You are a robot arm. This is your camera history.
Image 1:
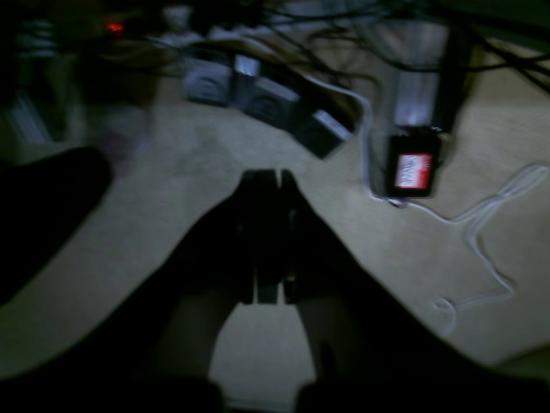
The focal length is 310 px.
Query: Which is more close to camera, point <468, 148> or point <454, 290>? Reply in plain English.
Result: Point <468, 148> is closest.
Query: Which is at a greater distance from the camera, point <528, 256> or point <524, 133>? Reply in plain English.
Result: It would be point <528, 256>.
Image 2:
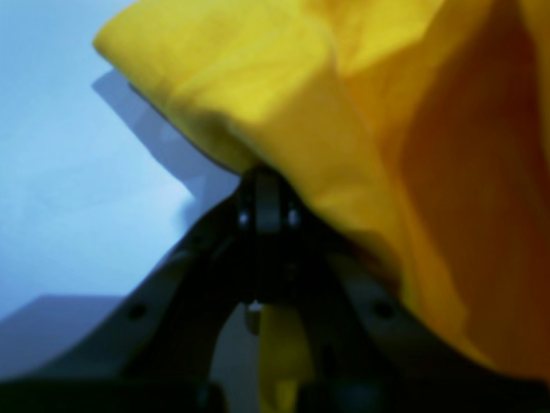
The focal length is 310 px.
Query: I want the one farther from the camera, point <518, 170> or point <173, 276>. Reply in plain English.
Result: Point <518, 170> is more distant.
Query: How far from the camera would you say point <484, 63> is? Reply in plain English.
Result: Point <484, 63> sits about 13 centimeters away.
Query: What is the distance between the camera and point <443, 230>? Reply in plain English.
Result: The depth is 13 centimeters.
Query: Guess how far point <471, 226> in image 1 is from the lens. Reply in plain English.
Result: The depth is 42 centimeters.
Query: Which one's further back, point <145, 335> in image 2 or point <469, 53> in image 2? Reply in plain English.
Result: Point <469, 53> in image 2, it's more distant.
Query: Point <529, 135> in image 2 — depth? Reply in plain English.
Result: Looks like 14 centimeters.
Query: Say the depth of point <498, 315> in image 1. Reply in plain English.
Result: It's roughly 48 centimeters from the lens.
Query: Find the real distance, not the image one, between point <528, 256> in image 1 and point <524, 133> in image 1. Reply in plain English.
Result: I'd say 18 centimeters.
